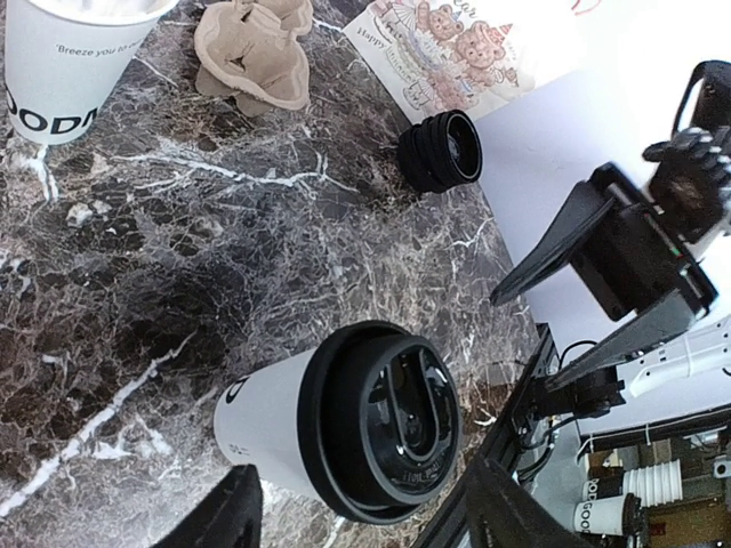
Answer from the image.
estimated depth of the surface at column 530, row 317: 25.1 inches
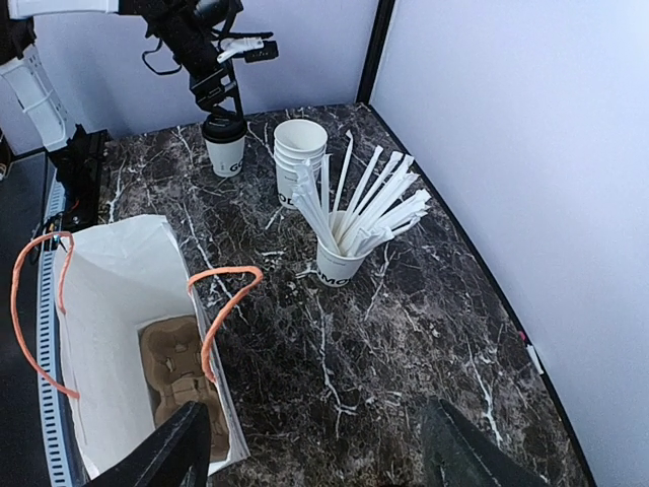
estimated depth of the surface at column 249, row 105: 34.0 inches
